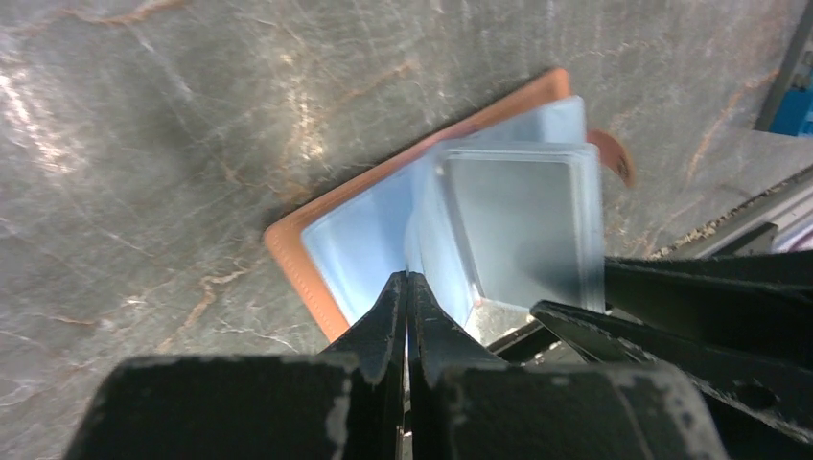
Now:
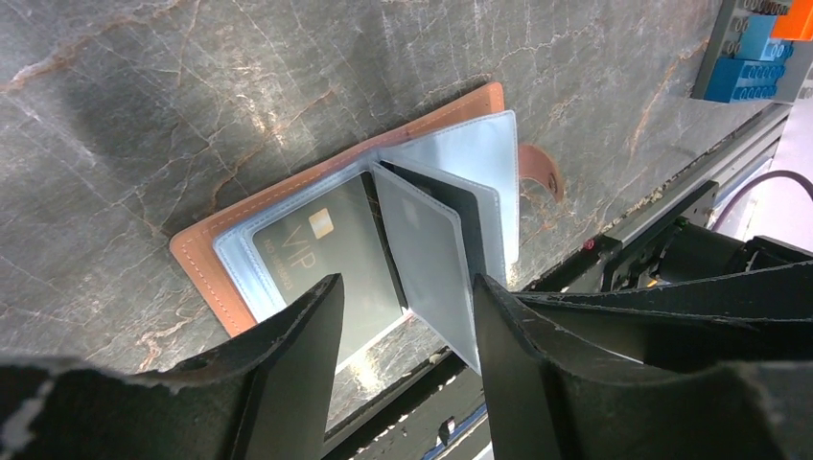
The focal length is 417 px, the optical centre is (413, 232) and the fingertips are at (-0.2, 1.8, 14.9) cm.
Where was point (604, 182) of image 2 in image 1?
[658, 204]
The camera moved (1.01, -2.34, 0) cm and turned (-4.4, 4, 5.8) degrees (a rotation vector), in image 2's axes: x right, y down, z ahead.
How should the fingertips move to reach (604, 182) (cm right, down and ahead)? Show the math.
Match in image 1: (658, 204)
Lens distortion: small
With the camera's turn undone = (658, 204) rotated by (4.4, -4, -5.8) degrees = (617, 151)
Disparity in y = 151 - 182 = -31 px
Pixels from centre = 151 - 232 = -81 px
Depth = (focal length * move down - pixels from centre * move ahead) / disparity = (417 * (-2.34) - (-81) * 0) / (-31) = (-975.78 - 0) / (-31) = -975.78 / (-31) = 31.5 cm
Right of the camera = (x - centre x) * depth / focal length = (604 - 413) * 31.5 / 417 = 14.4 cm
Down from the camera = (y - centre y) * depth / focal length = (182 - 232) * 31.5 / 417 = -3.8 cm
Offset = (right, down, depth) - fingertips = (14.4, -3.8, 31.5) - (-0.2, 1.8, 14.9) = (14.6, -5.6, 16.6) cm
Between the fingers? no
